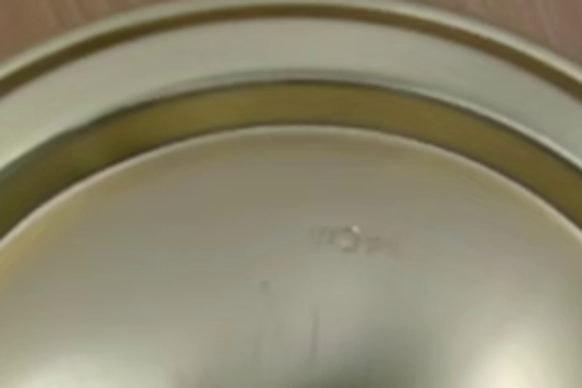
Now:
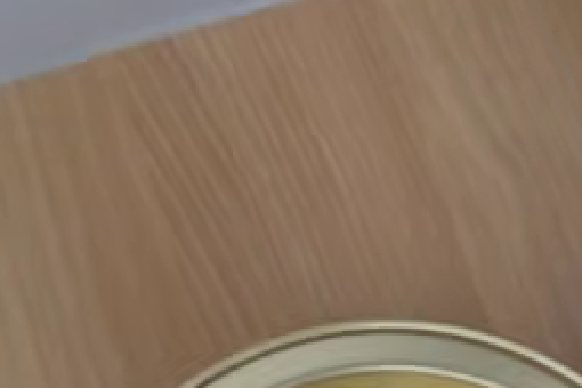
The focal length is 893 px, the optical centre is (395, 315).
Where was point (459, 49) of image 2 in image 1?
out of view
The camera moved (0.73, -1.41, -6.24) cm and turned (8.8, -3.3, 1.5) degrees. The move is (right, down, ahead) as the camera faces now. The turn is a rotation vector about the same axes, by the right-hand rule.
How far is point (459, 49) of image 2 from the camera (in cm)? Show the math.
Match in image 1: out of view, so can't triangulate
Estimated depth ≈ 28.3 cm
